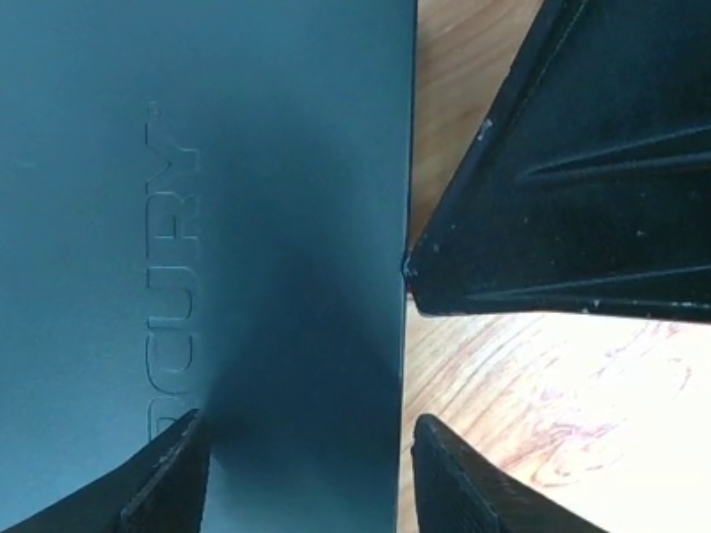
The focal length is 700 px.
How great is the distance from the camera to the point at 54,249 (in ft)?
0.480

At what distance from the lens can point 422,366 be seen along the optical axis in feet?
0.563

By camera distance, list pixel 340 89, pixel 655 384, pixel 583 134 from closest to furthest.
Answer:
pixel 583 134 < pixel 340 89 < pixel 655 384

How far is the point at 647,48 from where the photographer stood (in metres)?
0.102

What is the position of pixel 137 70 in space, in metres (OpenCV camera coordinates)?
(-0.045, -0.040, 0.144)

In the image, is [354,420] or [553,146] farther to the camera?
[354,420]

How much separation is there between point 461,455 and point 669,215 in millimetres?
49

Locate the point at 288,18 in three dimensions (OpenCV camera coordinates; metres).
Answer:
(-0.014, -0.049, 0.143)

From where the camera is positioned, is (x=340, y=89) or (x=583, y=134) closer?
(x=583, y=134)

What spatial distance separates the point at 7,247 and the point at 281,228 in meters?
0.060

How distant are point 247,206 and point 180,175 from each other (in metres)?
0.016

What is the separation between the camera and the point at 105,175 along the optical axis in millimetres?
145

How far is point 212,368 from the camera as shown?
5.79 inches

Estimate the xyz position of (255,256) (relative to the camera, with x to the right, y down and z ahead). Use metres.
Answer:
(-0.021, -0.002, 0.146)

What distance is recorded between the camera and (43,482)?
0.150 m

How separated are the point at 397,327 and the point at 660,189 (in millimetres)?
59

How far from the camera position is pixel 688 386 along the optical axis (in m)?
0.170

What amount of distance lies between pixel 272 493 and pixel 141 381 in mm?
38

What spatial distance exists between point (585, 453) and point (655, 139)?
0.094 metres

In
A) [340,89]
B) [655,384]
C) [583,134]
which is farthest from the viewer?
[655,384]

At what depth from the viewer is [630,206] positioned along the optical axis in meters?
0.112

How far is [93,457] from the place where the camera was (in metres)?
0.149

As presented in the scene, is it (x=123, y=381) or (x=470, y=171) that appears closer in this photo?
(x=470, y=171)
